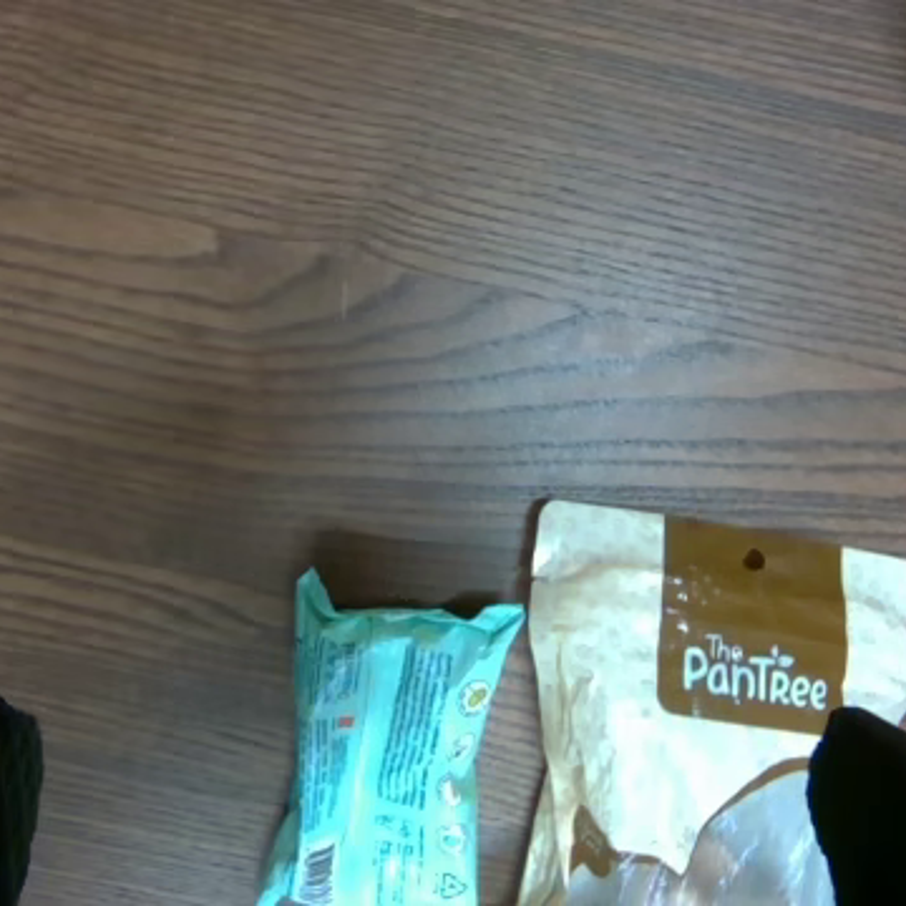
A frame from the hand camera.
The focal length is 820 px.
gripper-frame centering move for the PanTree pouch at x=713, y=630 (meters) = right by 0.100 and down by 0.102
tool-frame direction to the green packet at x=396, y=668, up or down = down
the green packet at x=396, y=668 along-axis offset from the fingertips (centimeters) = 13.9
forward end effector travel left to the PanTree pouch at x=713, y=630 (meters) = 0.150
